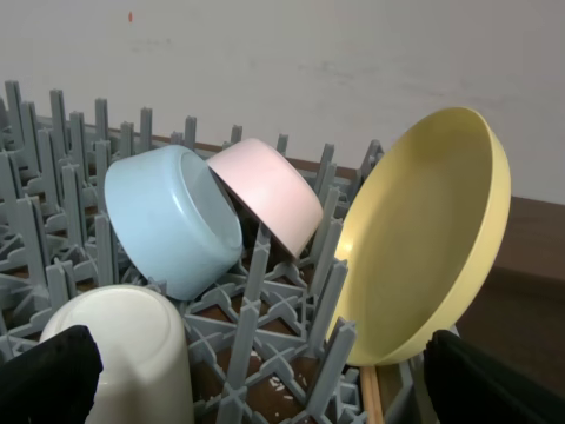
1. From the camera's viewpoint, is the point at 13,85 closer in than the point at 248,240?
no
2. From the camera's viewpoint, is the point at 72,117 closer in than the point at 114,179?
no
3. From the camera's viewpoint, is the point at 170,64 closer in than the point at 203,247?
no
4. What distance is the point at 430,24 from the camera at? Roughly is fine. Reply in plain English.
529 millimeters from the camera.
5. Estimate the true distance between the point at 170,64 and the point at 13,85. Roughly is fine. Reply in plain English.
The distance is about 201 millimeters.
